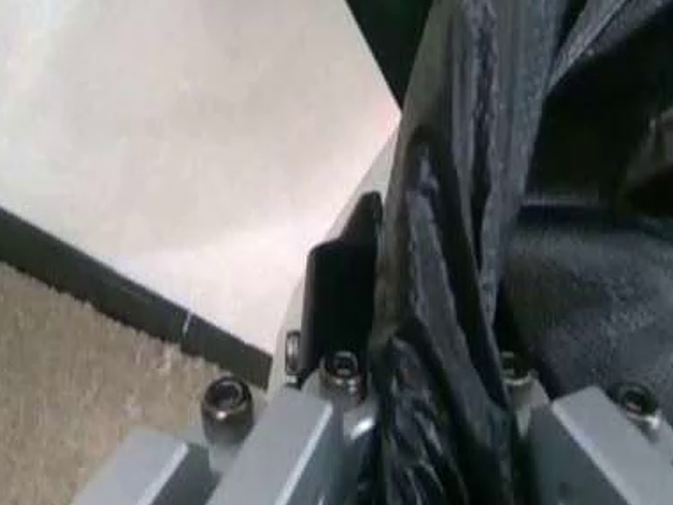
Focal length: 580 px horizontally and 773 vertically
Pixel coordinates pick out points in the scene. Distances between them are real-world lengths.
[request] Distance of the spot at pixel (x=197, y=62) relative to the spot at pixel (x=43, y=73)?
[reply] 10.2 centimetres
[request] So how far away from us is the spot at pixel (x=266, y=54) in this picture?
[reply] 36.1 centimetres
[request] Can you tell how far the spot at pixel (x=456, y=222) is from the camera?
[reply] 9.6 centimetres
